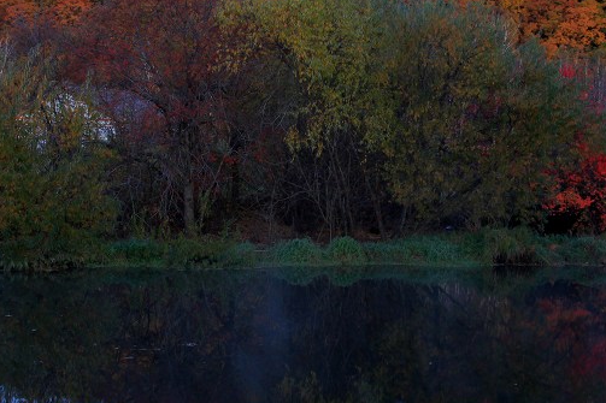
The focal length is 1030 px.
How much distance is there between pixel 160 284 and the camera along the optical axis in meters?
18.3

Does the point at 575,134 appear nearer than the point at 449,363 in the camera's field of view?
No

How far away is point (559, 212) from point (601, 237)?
1.08 meters

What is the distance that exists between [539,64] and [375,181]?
440cm

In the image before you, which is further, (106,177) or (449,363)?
(106,177)

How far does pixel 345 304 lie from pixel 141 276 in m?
4.85

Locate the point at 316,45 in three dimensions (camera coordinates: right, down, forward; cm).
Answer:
(28, -332, 2181)

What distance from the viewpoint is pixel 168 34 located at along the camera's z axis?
69.6 ft

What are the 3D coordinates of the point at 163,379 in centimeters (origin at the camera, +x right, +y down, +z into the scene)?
(-146, 186, 1071)

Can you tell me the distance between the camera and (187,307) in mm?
15682

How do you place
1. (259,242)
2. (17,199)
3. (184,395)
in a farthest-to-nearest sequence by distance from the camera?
(259,242), (17,199), (184,395)

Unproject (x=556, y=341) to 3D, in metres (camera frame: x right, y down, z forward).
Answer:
(3.27, 1.81, 13.56)

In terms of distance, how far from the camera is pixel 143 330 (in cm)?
1351

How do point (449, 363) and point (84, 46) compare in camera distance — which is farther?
point (84, 46)

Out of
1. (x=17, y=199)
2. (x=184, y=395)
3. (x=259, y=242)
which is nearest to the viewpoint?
(x=184, y=395)

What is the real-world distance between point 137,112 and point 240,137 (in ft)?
7.65

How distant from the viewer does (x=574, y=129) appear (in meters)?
22.1

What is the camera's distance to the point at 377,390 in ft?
34.8

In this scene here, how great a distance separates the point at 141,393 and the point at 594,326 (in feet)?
24.4

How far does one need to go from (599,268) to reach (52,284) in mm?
11942

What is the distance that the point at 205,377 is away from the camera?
1087cm

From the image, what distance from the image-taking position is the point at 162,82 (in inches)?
847

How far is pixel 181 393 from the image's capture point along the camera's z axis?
10.1 metres
